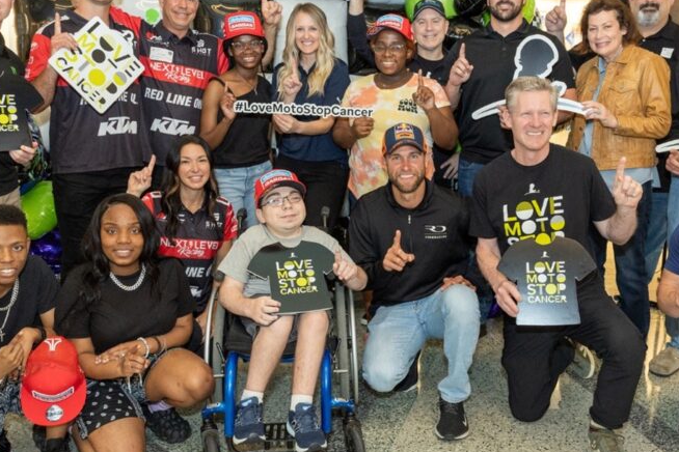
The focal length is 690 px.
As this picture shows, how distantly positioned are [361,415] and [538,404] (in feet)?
2.51

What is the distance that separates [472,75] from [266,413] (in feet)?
6.24

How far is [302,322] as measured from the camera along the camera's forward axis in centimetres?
271

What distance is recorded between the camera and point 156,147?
3379 millimetres

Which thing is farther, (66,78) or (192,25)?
(192,25)

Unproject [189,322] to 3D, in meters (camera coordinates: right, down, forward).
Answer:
(-0.60, 0.40, 2.87)

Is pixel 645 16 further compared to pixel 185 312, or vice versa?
pixel 645 16

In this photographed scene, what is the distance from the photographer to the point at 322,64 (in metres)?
3.50

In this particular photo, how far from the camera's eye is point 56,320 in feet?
8.80

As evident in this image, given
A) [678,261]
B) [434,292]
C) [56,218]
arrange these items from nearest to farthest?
1. [678,261]
2. [434,292]
3. [56,218]

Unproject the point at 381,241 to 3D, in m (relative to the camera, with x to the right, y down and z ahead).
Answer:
(0.18, 0.06, 2.95)

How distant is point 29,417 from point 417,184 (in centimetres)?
168

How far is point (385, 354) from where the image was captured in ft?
9.57

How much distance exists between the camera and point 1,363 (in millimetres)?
2522

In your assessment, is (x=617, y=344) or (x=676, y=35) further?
(x=676, y=35)

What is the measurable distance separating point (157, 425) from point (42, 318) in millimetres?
623

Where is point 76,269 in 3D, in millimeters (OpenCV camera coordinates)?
(-1002, 165, 2743)

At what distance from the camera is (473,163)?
3540mm

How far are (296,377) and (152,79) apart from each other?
5.25ft

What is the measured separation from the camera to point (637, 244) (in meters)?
3.34

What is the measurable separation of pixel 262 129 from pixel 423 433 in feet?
5.59

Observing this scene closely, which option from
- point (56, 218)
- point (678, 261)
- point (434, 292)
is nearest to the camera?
point (678, 261)

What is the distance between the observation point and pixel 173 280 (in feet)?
9.23
